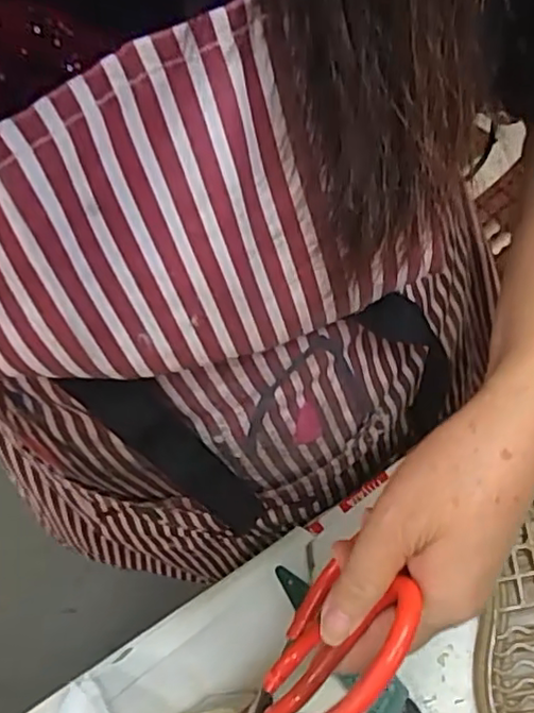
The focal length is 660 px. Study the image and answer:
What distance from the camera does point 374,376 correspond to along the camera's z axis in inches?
15.16

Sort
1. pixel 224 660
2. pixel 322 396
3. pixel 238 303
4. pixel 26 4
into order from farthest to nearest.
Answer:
pixel 224 660 > pixel 322 396 > pixel 238 303 > pixel 26 4

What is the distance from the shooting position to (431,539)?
227 millimetres

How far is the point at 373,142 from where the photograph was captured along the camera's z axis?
0.210m

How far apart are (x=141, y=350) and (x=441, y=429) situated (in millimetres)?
111

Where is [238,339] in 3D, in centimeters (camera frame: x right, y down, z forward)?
(-0.9, -0.4, 26.5)

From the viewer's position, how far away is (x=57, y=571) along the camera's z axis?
1.286 metres

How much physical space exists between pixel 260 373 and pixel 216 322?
0.067 meters

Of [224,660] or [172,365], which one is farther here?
[224,660]

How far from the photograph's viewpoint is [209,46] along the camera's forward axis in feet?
0.679

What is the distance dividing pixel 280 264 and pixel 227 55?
66 millimetres

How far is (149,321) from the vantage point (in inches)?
9.85

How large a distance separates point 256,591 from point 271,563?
20mm

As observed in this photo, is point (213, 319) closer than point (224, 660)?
Yes

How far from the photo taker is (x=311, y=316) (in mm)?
271

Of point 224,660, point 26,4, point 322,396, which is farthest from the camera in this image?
point 224,660

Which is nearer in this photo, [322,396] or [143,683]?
[322,396]

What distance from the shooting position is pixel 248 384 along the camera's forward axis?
0.322 m

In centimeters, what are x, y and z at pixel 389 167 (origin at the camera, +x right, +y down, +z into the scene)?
(3.9, -5.5, 21.4)

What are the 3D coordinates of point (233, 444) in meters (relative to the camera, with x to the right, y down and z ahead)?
(-0.016, 0.048, 0.355)

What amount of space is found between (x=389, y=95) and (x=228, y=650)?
33.3 centimetres

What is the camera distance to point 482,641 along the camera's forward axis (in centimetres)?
36.6
